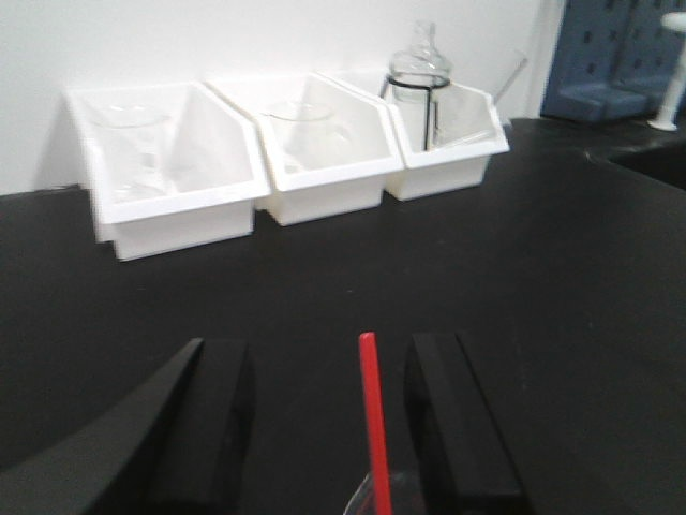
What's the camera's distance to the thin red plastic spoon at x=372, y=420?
23.5 cm
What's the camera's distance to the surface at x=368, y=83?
77.2 cm
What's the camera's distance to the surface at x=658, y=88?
104.8 cm
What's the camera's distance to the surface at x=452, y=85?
70.5 cm
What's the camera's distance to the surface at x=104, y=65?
60.7 cm
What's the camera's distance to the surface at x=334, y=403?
35.6 cm
